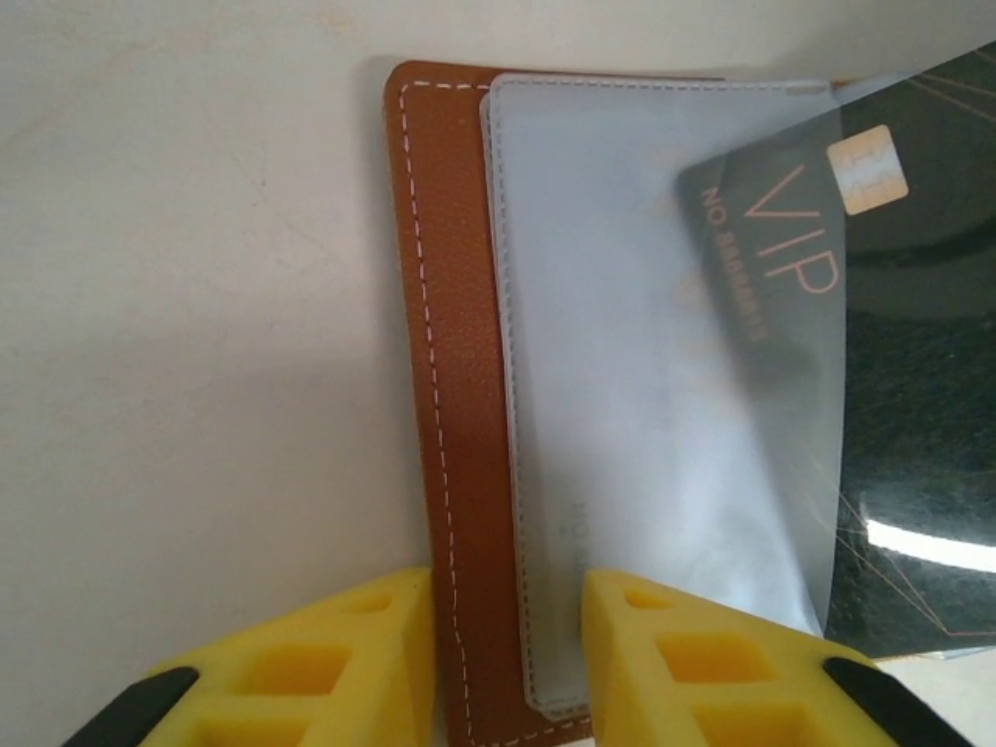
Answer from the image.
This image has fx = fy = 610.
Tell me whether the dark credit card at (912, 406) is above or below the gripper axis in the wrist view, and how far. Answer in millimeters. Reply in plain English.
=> Measured in the wrist cam image, the dark credit card at (912, 406)'s vertical distance from the end effector's aim line is 24 mm up.
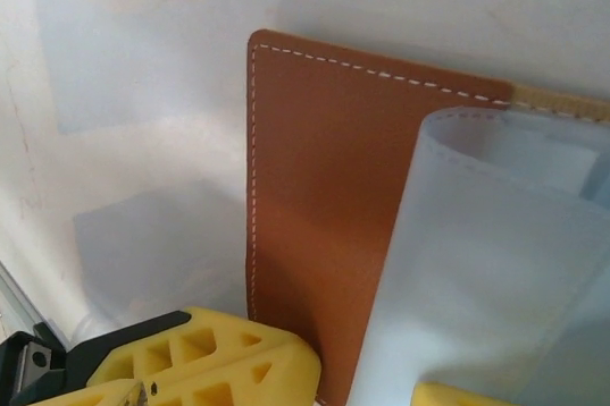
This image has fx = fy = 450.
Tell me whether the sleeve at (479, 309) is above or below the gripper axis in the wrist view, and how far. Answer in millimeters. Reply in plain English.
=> Measured in the wrist cam image, the sleeve at (479, 309)'s vertical distance from the end effector's aim line is 28 mm up.
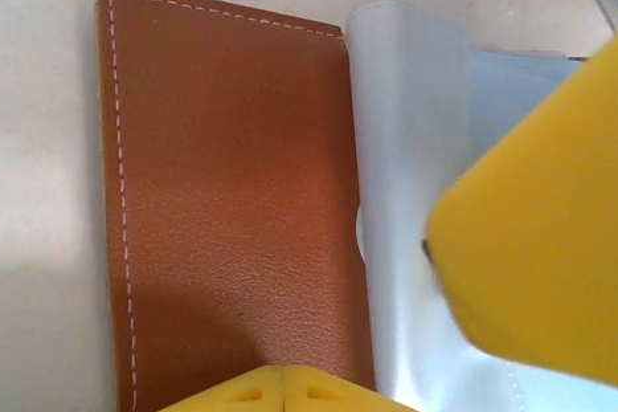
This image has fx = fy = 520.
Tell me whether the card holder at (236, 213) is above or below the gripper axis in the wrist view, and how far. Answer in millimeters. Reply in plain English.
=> Measured in the wrist cam image, the card holder at (236, 213)'s vertical distance from the end effector's aim line is 25 mm up.
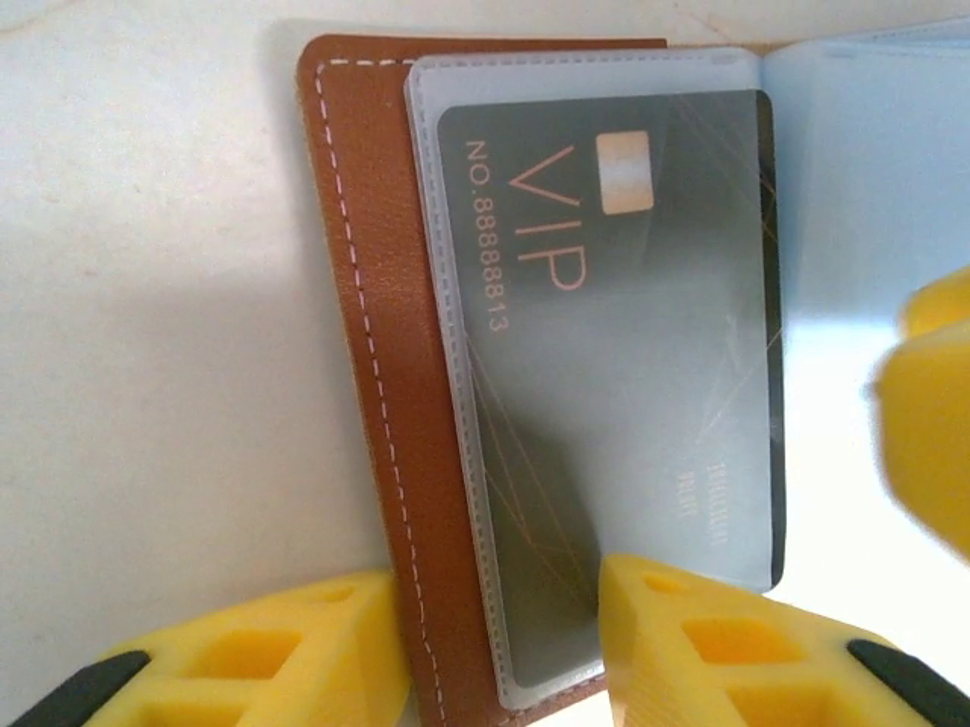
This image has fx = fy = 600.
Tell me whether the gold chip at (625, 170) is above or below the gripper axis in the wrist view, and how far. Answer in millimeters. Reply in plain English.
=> Measured in the wrist cam image, the gold chip at (625, 170)'s vertical distance from the end effector's aim line is 60 mm up.
